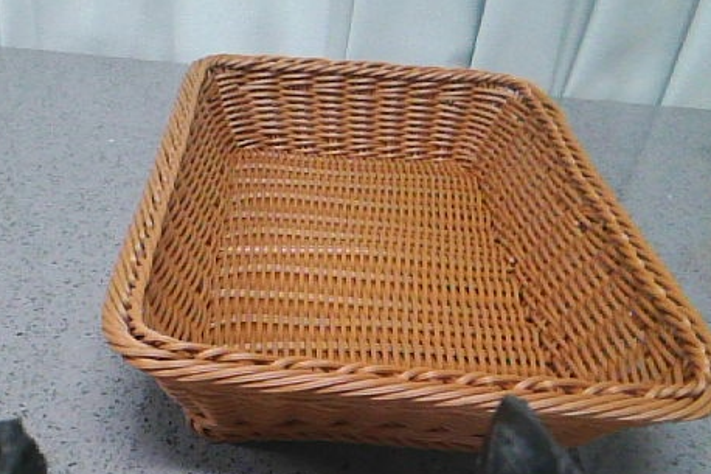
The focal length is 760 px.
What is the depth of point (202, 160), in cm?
45.4
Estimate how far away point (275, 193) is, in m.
0.494
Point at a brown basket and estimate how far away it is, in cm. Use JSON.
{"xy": [374, 249], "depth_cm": 44.8}
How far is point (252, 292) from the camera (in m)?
0.402
